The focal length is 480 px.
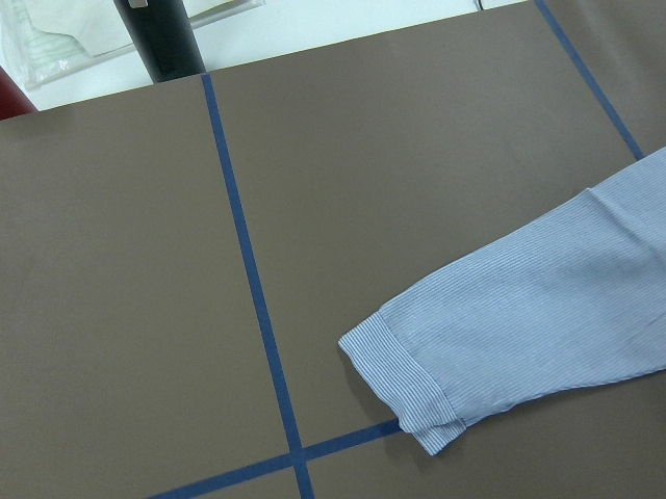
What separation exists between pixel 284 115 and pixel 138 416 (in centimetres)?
31.7

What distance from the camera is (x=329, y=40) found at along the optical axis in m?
0.674

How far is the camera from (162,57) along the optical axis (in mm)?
564

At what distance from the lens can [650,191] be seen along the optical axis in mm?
467

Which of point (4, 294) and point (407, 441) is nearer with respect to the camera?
point (407, 441)

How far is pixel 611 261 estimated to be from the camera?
43.5 cm

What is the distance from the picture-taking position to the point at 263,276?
43.7cm

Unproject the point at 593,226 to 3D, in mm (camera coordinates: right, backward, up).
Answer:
(242, -451, 25)

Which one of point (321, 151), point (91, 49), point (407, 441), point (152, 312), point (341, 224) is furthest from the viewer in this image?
point (91, 49)

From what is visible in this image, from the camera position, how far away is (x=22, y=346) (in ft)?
1.355

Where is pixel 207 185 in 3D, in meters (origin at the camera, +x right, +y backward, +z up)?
(-0.123, -0.474, 0.066)

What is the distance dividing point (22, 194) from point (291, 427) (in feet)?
1.132

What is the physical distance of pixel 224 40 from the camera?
26.26 inches

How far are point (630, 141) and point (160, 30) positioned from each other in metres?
0.513

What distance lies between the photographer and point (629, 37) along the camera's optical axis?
21.46 inches

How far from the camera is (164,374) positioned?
0.403 meters

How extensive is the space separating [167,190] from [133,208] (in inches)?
1.39

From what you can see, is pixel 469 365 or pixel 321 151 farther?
pixel 321 151

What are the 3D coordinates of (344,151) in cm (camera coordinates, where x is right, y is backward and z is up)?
(1.1, -48.8, 10.2)

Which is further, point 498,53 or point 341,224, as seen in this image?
point 498,53

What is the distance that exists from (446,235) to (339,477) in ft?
0.749

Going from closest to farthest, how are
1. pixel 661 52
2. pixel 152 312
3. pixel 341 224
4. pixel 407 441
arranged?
pixel 407 441
pixel 152 312
pixel 341 224
pixel 661 52

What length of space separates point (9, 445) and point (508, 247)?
449 mm
